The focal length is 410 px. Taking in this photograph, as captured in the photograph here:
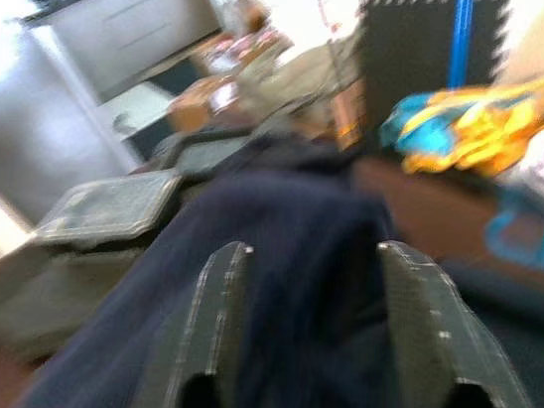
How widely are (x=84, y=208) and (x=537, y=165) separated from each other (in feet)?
1.790

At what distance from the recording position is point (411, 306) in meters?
0.083

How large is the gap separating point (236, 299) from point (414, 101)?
0.640 m

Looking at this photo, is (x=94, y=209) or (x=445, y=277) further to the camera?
(x=94, y=209)

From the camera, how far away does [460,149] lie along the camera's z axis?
1.782 ft

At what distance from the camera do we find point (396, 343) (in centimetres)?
8.9

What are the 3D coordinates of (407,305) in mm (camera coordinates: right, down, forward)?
(29, 21, 84)

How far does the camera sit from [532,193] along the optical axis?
458mm

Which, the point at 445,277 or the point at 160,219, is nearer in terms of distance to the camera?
the point at 445,277

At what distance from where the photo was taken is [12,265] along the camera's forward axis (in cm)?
51.0

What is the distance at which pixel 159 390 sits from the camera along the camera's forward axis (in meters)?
0.065

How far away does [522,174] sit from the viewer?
0.480 m

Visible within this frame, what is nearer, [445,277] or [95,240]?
[445,277]

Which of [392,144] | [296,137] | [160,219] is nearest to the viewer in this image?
[296,137]

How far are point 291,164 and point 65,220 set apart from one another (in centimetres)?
34.2

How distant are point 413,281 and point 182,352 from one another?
0.158 ft

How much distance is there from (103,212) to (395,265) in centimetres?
41.4

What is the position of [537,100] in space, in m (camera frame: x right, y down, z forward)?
(0.374, -0.146, 0.548)

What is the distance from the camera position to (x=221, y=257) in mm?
96

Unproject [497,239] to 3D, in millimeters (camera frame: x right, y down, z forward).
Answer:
(189, 30, 327)

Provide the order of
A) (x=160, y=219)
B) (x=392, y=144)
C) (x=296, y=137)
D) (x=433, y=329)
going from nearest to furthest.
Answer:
1. (x=433, y=329)
2. (x=296, y=137)
3. (x=160, y=219)
4. (x=392, y=144)

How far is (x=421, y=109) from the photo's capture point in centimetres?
61.1
